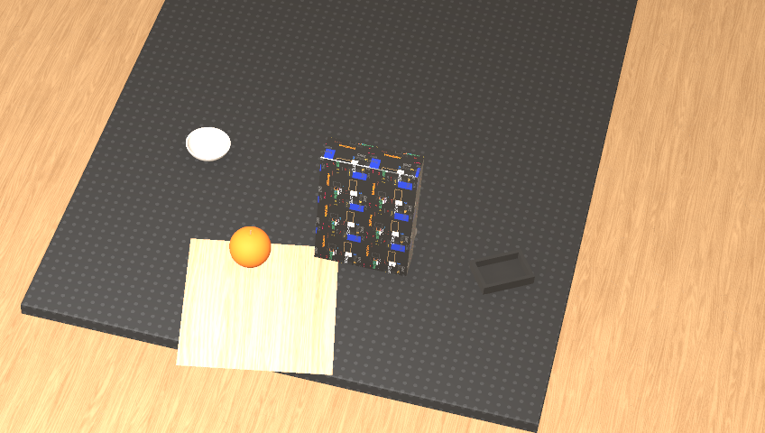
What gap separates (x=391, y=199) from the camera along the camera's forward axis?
3.778 m

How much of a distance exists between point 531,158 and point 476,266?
339mm

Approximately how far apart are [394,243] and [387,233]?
1.09 inches

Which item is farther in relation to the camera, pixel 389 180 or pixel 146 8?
pixel 146 8

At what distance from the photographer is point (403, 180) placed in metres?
3.734

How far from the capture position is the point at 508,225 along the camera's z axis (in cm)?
403.1

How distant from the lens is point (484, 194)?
4084 mm

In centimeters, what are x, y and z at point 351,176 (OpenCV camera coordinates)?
(-5.7, -7.3, 375.6)

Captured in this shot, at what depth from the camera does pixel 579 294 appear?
484.5 centimetres

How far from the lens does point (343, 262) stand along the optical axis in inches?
154.88

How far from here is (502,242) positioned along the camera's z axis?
157.51 inches

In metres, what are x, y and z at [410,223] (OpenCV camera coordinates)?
(0.051, 0.013, 3.812)

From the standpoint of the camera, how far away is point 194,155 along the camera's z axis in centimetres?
406.7

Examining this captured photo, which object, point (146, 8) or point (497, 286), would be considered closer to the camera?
point (497, 286)

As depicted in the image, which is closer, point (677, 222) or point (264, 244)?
point (264, 244)

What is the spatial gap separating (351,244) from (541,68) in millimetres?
703

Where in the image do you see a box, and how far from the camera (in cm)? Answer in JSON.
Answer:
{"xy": [367, 206], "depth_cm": 380.4}

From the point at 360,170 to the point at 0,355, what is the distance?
1.250 m
